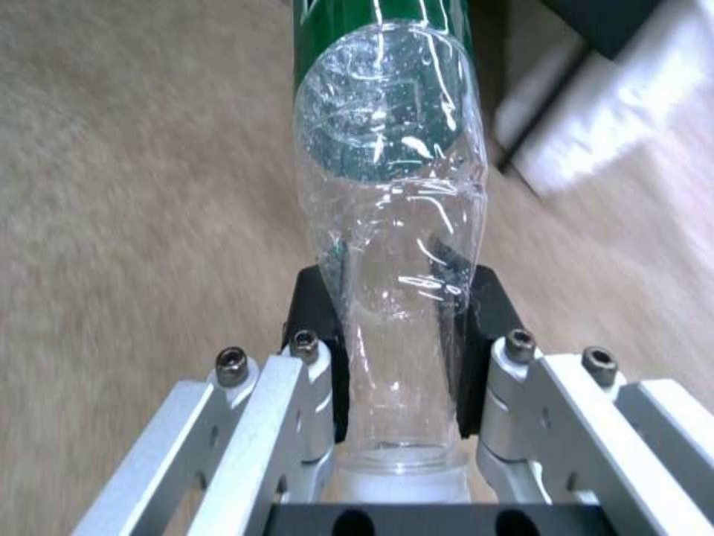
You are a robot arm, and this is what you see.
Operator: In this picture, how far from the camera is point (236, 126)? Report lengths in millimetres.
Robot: It's roughly 419 mm from the lens.
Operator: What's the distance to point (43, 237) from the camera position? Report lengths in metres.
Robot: Somewhere near 0.286 m.
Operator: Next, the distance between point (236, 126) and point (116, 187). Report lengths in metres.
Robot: About 0.138 m apart.
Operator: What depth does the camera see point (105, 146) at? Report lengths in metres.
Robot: Point (105, 146) sits about 0.343 m away.
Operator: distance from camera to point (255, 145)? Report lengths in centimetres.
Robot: About 41.9 cm from the camera.
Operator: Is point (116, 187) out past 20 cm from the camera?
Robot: Yes.
